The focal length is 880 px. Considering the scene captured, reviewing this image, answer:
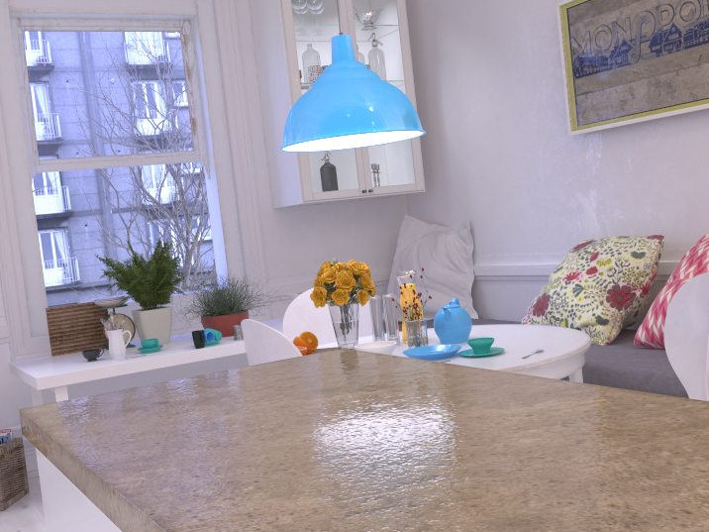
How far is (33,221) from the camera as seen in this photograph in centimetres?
451

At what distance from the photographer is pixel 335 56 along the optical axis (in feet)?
11.0

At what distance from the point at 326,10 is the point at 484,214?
1440mm

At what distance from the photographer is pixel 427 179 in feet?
17.7

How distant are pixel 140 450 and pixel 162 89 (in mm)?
4145

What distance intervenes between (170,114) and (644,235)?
2659 mm

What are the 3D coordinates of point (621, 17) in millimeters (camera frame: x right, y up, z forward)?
(1163, 1084, 3886)

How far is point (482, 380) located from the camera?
133cm

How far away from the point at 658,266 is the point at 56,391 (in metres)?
2.64

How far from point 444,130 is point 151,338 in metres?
2.14

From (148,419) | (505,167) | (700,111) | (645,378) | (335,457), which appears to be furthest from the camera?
(505,167)

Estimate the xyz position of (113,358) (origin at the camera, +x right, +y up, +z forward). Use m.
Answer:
(-1.06, -0.40, 3.82)

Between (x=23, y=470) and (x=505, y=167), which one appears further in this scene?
(x=505, y=167)

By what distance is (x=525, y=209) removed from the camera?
15.3 feet

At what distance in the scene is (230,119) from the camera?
503cm

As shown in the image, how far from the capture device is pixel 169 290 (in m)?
4.16

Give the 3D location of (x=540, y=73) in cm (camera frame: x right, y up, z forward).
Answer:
(93, 96, 445)

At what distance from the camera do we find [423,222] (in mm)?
5375

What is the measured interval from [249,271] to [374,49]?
147cm

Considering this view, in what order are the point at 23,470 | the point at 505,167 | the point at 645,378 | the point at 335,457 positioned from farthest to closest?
the point at 505,167 → the point at 23,470 → the point at 645,378 → the point at 335,457

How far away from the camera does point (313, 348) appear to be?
3184 mm

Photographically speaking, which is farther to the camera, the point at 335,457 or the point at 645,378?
the point at 645,378

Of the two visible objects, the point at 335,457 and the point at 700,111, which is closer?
the point at 335,457
